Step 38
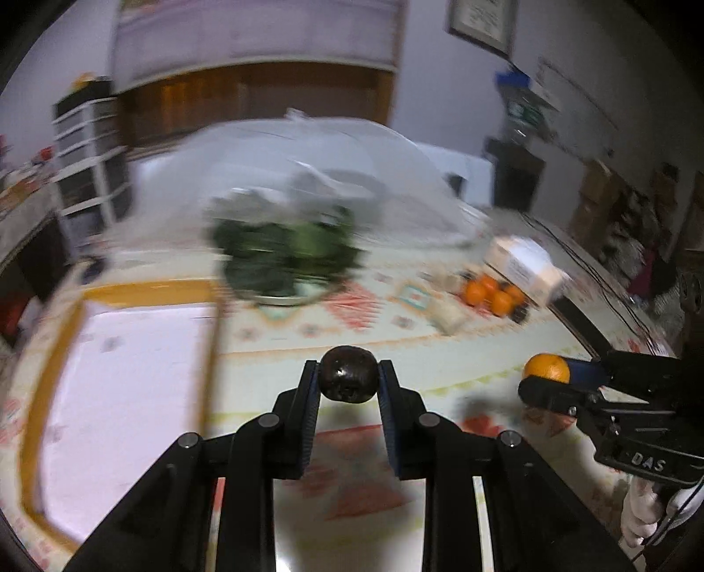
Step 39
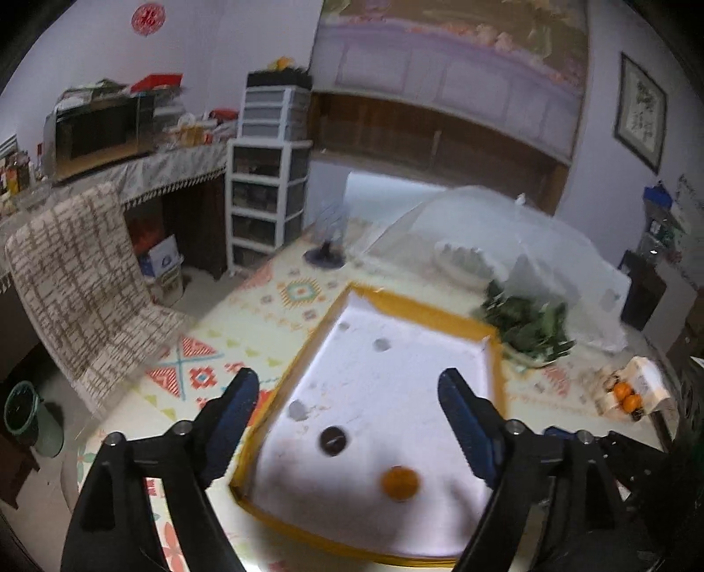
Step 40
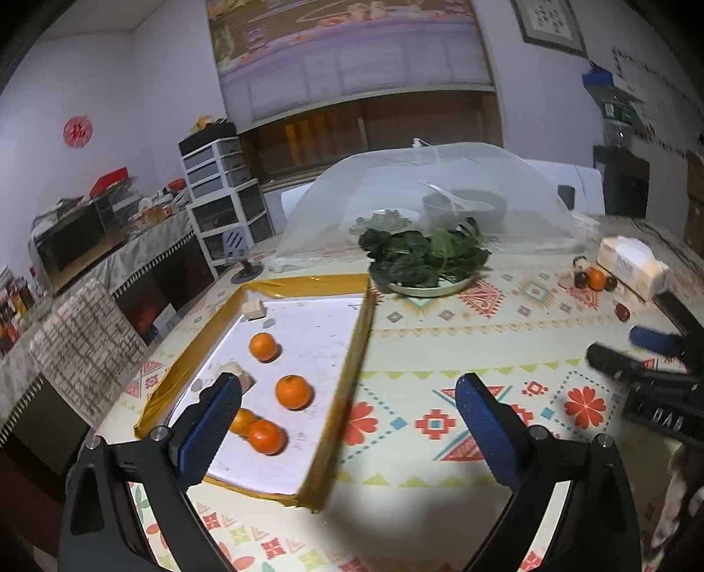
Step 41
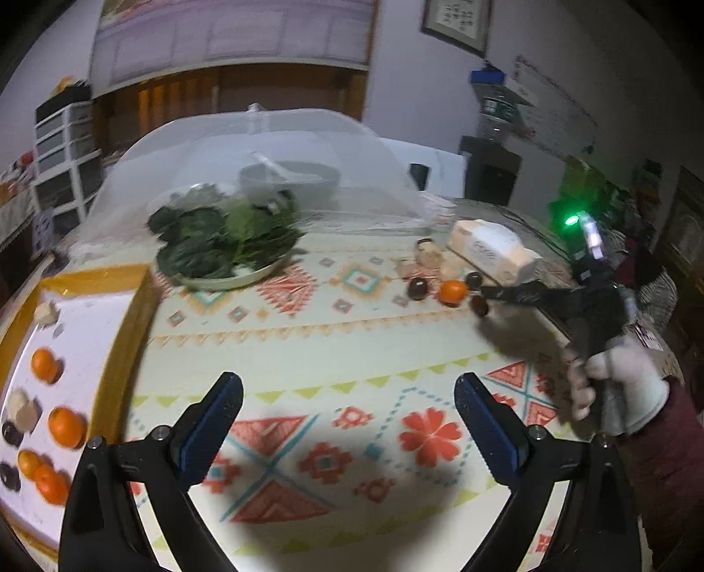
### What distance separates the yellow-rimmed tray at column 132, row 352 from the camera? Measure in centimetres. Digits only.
18

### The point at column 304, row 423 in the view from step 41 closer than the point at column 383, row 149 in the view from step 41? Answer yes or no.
Yes

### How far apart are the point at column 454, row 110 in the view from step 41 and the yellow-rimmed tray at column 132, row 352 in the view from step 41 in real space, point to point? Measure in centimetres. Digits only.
181

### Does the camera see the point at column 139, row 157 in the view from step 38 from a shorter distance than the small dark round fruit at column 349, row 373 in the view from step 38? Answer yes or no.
No

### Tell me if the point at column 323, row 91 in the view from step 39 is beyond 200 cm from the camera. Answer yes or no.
No

